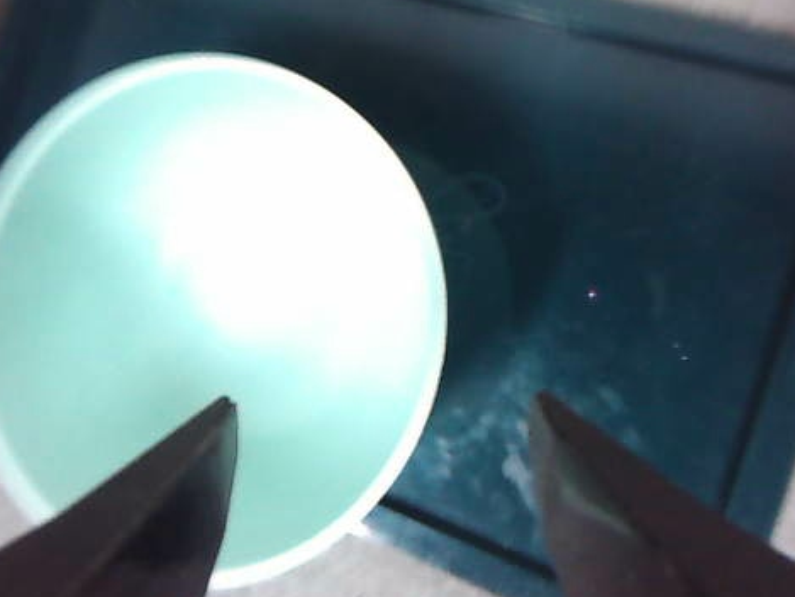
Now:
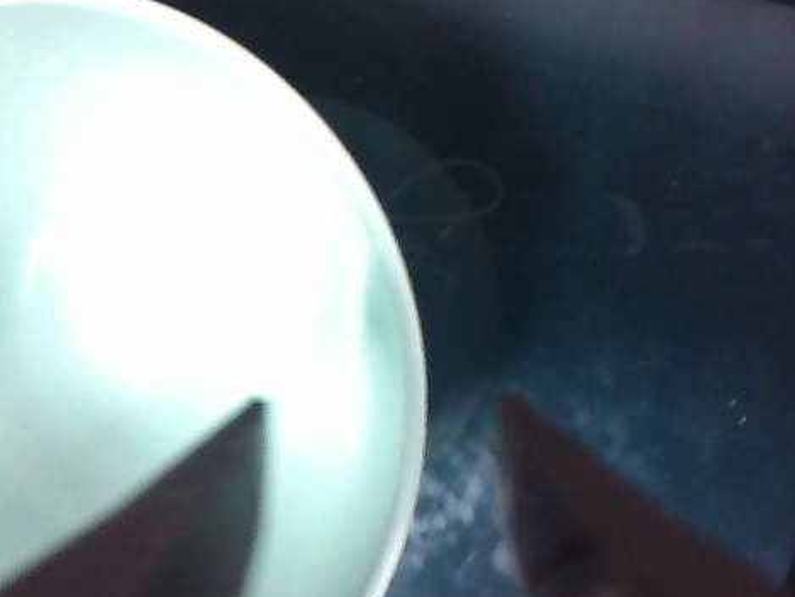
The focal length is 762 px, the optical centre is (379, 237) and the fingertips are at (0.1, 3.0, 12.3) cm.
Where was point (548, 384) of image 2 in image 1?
[540, 336]
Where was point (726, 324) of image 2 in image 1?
[669, 289]
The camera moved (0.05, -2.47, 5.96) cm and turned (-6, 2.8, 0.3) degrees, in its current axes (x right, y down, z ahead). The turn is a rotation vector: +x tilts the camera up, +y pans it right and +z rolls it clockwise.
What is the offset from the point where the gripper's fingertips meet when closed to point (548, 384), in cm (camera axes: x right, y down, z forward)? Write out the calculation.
In image 1: (540, 336)
Lens distortion: small
Corrected for the turn = (540, 336) rotated by (6, -2.8, -0.3) degrees = (501, 254)
Disparity in y = 254 - 384 = -130 px
Pixels from centre = 254 - 237 = 17 px
Depth = (focal length × move down - pixels from centre × move ahead) / disparity = (762 × (-2.47) - 17 × 5.96) / (-130) = (-1882.14 - 101.32) / (-130) = -1983.46 / (-130) = 15.3 cm
Right of the camera = (x - centre x) × depth / focal length = (548 - 379) × 15.3 / 762 = 3.4 cm
Down from the camera = (y - centre y) × depth / focal length = (384 - 237) × 15.3 / 762 = 3.0 cm
From the fingertips = (right, down, depth) - fingertips = (3.4, 3.0, 15.3) - (0.1, 3.0, 12.3) = (3.3, 0.0, 3.0) cm
Between the fingers? no
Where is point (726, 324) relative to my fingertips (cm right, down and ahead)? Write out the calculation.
In image 1: (669, 289)
Lens distortion: small
Corrected for the turn = (669, 289) rotated by (6, -2.8, -0.3) degrees = (627, 207)
Disparity in y = 207 - 324 = -117 px
Pixels from centre = 207 - 237 = -30 px
Depth = (focal length × move down - pixels from centre × move ahead) / disparity = (762 × (-2.47) - (-30) × 5.96) / (-117) = (-1882.14 - (-178.8)) / (-117) = -1703.34 / (-117) = 14.6 cm
Right of the camera = (x - centre x) × depth / focal length = (726 - 379) × 14.6 / 762 = 6.6 cm
Down from the camera = (y - centre y) × depth / focal length = (324 - 237) × 14.6 / 762 = 1.7 cm
From the fingertips = (right, down, depth) - fingertips = (6.6, 1.7, 14.6) - (0.1, 3.0, 12.3) = (6.5, -1.3, 2.3) cm
Between the fingers? no
